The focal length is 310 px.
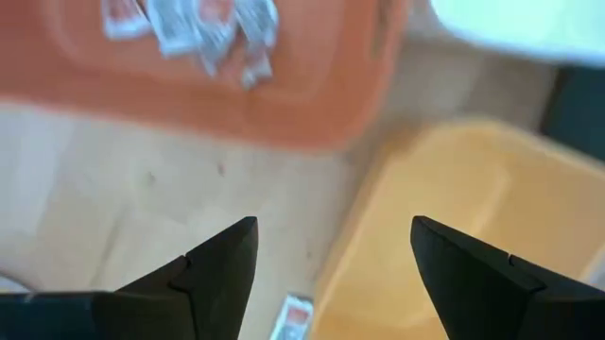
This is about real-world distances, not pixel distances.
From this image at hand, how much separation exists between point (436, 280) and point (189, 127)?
0.401ft

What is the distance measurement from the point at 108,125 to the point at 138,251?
0.101 meters

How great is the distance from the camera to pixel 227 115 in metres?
0.164

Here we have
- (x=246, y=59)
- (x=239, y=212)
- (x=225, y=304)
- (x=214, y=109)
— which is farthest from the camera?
(x=239, y=212)

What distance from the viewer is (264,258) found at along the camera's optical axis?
254 mm

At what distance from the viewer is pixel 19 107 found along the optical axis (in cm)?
19.4

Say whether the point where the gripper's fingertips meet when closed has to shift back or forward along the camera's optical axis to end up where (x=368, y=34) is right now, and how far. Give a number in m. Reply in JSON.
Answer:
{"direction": "forward", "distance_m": 0.050}

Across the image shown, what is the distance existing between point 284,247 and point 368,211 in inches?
2.95

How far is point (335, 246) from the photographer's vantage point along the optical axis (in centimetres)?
25.8

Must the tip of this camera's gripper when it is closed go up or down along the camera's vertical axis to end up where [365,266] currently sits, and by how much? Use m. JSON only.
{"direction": "down", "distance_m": 0.064}

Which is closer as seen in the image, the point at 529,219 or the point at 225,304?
the point at 225,304

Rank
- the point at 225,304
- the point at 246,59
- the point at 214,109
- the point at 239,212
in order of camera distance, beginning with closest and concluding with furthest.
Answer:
the point at 225,304
the point at 214,109
the point at 246,59
the point at 239,212

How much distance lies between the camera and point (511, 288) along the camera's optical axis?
61 millimetres

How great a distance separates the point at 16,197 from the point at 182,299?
241 millimetres

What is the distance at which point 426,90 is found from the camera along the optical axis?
21.5 centimetres

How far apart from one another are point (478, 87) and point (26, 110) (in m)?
0.306

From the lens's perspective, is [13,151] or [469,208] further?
[469,208]

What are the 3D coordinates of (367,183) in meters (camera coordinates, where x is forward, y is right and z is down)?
(0.235, 0.048, 0.008)

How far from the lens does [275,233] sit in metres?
0.246

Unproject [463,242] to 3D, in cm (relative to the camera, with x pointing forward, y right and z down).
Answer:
(8.2, 4.3, 1.9)

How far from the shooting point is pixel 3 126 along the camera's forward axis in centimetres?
19.7

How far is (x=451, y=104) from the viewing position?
0.724ft

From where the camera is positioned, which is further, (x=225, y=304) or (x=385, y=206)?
(x=385, y=206)

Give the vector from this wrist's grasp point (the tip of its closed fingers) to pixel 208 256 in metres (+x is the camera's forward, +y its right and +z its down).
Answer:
(-0.036, -0.033, 0.001)

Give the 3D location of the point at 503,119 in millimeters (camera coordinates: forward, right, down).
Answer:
(230, 150, -41)

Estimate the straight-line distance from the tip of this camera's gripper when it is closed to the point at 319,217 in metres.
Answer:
0.136

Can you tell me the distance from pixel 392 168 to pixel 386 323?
13.9 cm
